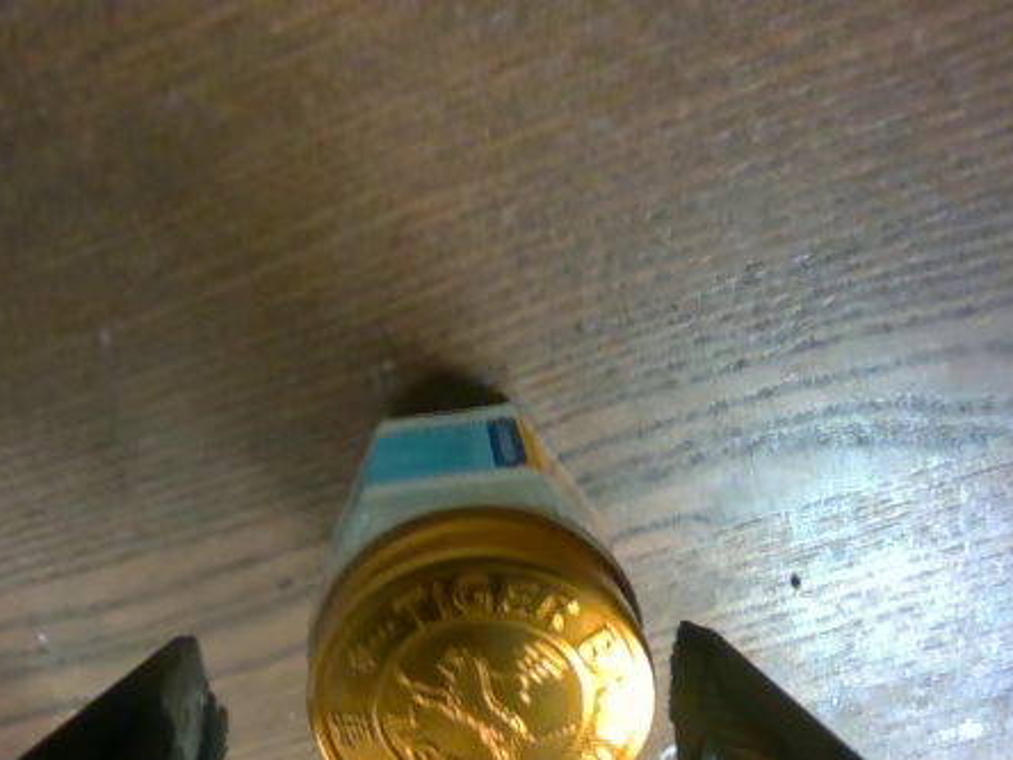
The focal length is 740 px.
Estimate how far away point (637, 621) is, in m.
0.081
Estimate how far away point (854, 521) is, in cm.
12.8
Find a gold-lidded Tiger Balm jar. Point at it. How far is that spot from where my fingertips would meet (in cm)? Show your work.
Where the fingertips would meet: pixel (407, 680), depth ≈ 9.5 cm
Gold-lidded Tiger Balm jar: pixel (477, 651), depth ≈ 7.7 cm
Ahead = object depth - fingertip depth = 7.7 - 9.5 = -1.8 cm
Right of the fingertips ≈ 0.7 cm
Down from the fingertips ≈ -0.9 cm
Distance = √(ahead² + right² + down²) = √((-1.8)² + 0.7² + (-0.9)²) = 2.1 cm
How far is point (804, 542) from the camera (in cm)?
13.0
